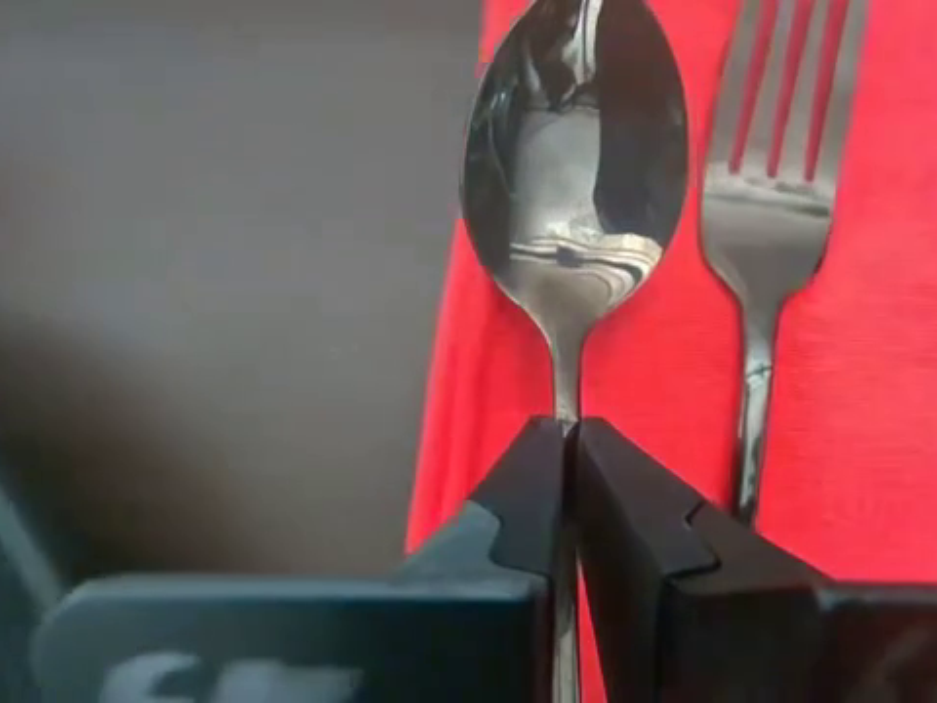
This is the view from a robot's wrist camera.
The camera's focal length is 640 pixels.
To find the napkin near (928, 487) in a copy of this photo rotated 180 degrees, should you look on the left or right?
left

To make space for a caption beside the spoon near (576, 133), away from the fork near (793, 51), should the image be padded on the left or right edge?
left

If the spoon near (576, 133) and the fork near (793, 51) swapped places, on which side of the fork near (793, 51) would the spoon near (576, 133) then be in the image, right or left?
right

